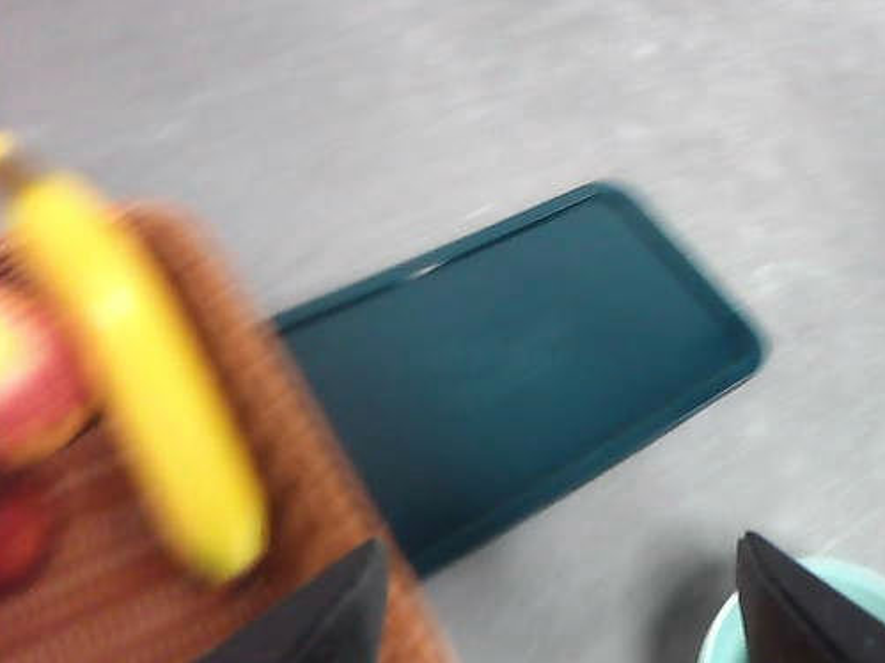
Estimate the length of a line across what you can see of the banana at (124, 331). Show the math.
Actual size ≈ 18.0 cm
Edges: (43, 173), (246, 569)
Apparent size = √((246 - 43)² + (569 - 173)²) = 445 px
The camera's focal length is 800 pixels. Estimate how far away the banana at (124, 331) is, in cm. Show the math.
Depth = focal length × actual size / apparent size = 800 × 18.0 / 445 = 32.4 cm
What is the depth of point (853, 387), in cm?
48.0
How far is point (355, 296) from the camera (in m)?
0.44
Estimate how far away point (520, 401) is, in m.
0.43
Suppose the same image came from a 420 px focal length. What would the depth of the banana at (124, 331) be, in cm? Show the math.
Depth = focal length × actual size / apparent size = 420 × 18.0 / 445 = 17.0 cm
